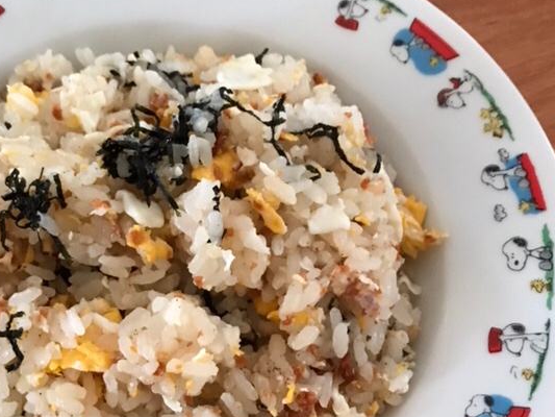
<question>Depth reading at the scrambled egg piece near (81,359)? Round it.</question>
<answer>34 cm</answer>
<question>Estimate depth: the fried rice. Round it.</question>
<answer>35 cm</answer>
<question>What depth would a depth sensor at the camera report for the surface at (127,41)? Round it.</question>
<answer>40 cm</answer>
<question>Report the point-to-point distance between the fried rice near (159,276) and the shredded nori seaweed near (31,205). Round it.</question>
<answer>4 cm</answer>
